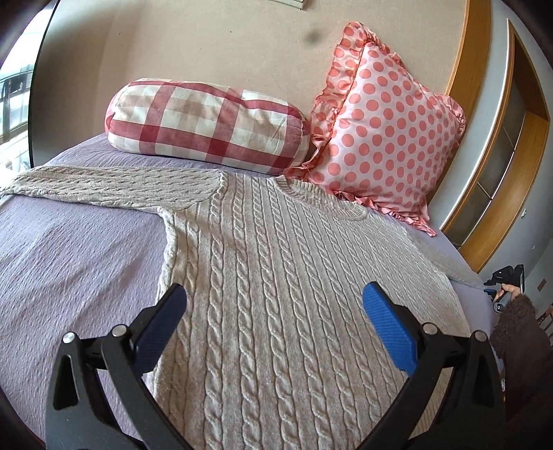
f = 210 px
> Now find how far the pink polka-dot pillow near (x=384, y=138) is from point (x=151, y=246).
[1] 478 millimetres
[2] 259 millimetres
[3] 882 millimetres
[1] 478 millimetres
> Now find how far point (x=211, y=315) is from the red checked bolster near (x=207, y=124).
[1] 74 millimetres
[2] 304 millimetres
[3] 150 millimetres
[2] 304 millimetres
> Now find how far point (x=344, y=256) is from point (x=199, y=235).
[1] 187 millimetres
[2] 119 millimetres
[1] 187 millimetres
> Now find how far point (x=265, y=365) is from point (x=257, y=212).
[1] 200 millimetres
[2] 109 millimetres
[1] 200 millimetres
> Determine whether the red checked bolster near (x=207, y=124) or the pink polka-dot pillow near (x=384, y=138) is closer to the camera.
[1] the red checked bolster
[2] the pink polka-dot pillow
[1] the red checked bolster
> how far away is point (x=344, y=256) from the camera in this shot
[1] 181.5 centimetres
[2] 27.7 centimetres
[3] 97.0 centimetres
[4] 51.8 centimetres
[2] 27.7 centimetres
